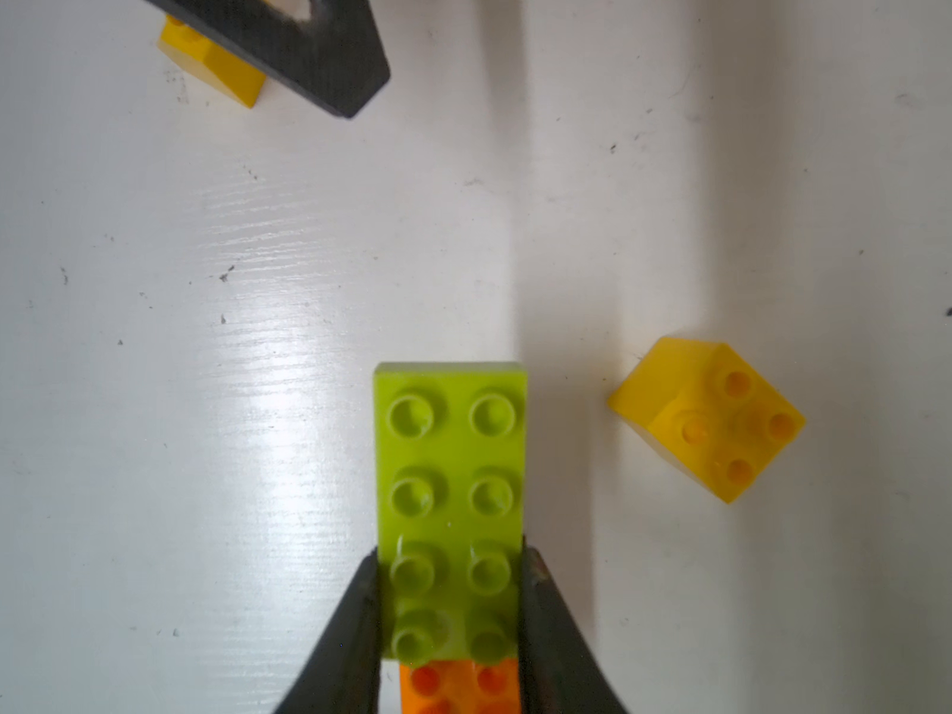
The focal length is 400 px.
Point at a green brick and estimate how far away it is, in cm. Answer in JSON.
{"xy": [448, 444], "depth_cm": 7.9}
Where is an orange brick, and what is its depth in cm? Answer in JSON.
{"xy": [457, 685], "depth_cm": 8.8}
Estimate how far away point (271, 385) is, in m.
0.159
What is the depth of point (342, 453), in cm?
16.0
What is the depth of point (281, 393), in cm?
15.9
